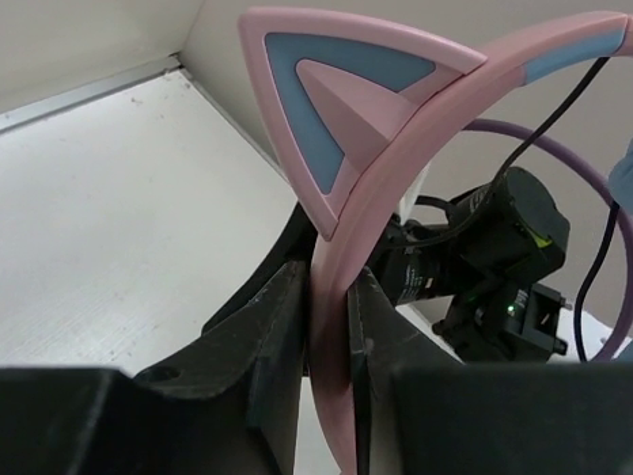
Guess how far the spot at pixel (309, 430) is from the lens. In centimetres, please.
66 cm
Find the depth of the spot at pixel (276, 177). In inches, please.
33 in
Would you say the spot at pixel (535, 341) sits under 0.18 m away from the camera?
no
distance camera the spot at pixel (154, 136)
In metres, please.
0.76 m
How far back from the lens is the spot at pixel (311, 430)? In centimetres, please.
66 cm
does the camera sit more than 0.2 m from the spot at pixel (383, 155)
no
